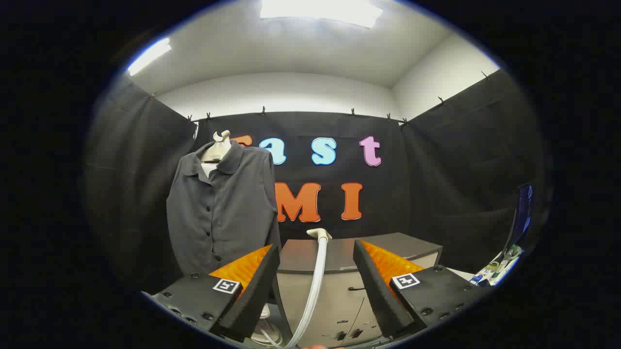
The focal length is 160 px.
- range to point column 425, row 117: 101.5 cm
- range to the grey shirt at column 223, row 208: 44.0 cm
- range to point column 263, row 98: 174.4 cm
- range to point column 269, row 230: 45.0 cm
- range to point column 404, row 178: 124.8 cm
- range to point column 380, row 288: 6.8 cm
